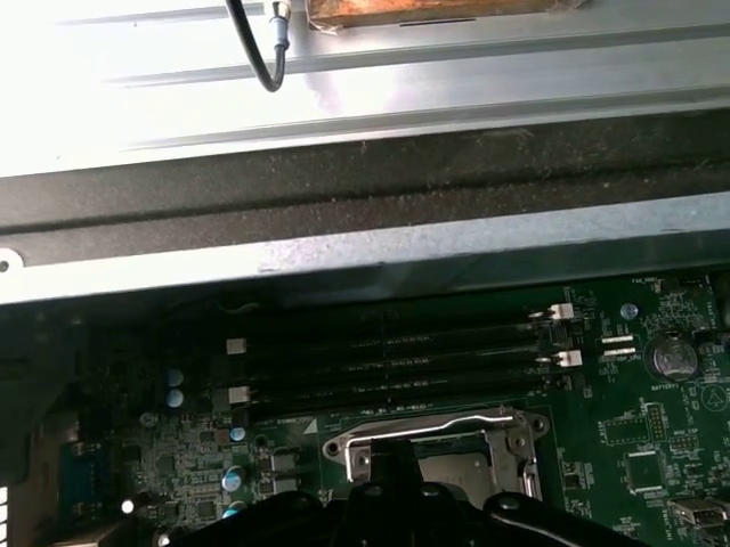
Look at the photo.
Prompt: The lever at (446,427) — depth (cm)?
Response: 20.1 cm

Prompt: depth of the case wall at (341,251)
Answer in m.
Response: 0.065 m

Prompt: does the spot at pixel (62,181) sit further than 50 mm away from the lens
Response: Yep

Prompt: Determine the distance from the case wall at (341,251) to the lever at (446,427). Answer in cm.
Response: 15.9 cm

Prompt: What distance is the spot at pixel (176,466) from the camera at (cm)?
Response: 20.0 cm

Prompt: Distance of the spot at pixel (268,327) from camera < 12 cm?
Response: Nope

